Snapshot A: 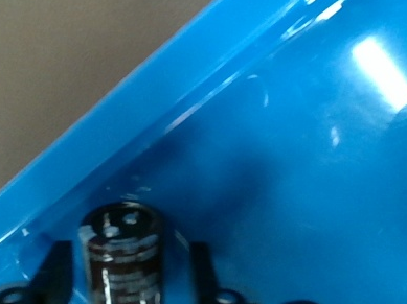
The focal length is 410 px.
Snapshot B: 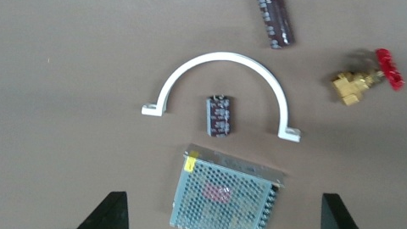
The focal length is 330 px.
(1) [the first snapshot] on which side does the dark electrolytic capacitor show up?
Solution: left
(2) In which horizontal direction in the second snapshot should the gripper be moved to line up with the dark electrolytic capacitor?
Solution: right
